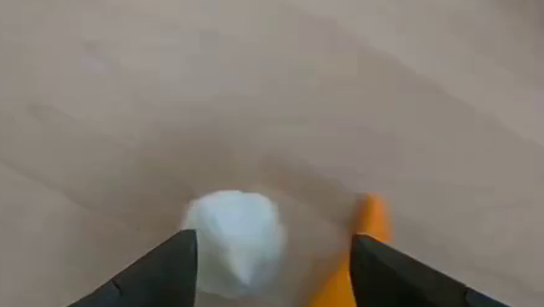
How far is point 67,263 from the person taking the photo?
5.10 inches

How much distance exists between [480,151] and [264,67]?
8.8 centimetres

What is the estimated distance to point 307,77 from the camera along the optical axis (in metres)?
0.145

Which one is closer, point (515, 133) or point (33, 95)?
point (33, 95)

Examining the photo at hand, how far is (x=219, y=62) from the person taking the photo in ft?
0.459

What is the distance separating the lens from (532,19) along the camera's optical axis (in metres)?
0.161

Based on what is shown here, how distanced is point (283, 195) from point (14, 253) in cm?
9.5

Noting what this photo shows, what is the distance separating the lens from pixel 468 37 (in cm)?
15.7

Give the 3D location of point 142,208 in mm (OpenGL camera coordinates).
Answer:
(-45, -19, -135)

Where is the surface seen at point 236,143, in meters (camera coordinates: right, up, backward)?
(-0.013, 0.003, -0.141)

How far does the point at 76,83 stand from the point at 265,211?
0.077 meters

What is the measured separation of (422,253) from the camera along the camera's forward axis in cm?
15.3

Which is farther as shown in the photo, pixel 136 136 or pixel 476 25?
pixel 476 25

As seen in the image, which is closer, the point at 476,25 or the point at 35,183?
the point at 35,183

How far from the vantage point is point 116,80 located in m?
0.133

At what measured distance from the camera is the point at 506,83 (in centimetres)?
15.9

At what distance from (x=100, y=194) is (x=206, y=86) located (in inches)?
2.05

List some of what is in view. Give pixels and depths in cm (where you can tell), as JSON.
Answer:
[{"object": "orange pepper", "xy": [345, 289]}, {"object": "small white bulb", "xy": [238, 239], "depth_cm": 12.3}]
